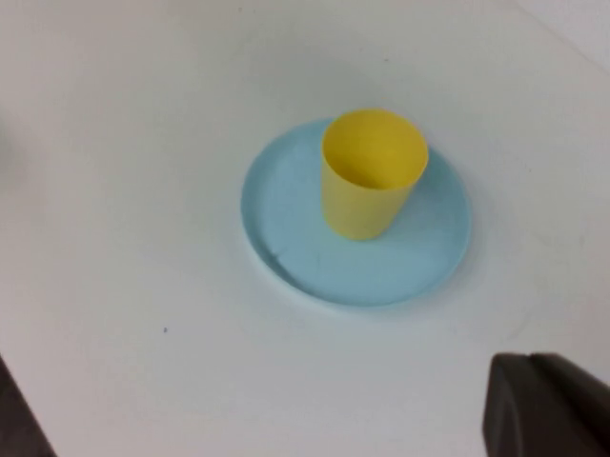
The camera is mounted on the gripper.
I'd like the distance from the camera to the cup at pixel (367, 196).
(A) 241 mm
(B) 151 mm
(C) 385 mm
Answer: (C)
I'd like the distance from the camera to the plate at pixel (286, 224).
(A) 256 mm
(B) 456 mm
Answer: (B)
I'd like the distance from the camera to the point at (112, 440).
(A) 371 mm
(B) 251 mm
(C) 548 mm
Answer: (A)
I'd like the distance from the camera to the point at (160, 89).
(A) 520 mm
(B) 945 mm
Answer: (A)
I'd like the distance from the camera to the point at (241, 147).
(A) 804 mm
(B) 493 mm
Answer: (B)
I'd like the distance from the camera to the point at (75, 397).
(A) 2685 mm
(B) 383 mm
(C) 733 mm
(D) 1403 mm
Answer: (B)
